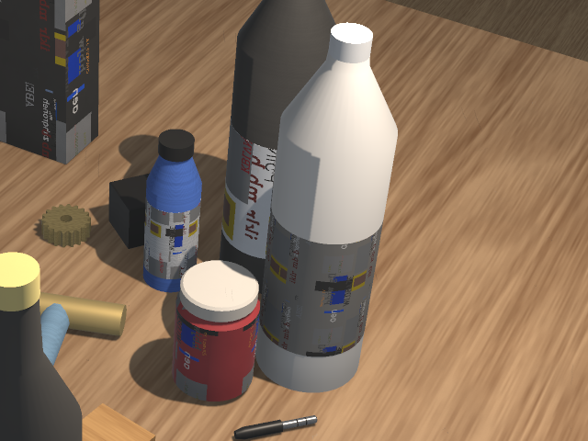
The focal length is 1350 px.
Of the gear at (65,225) and the point at (285,240), the one nearer the lens is the point at (285,240).
Relative to the camera, the point at (134,431) sits at a depth of 98.2 centimetres.
Of the bottle at (172,212) and the point at (496,8), the one nearer the lens is the bottle at (172,212).
As far as I can tell, the plug at (272,427) is 105.8 centimetres from the camera.
Comparing the jar at (215,331) with the point at (27,95), the nearer to the camera is the jar at (215,331).
The straight-line distance between the gear at (65,225) and the point at (79,39) is 18.1 centimetres.
The picture puts the point at (276,232) at a depth of 103.6 centimetres.
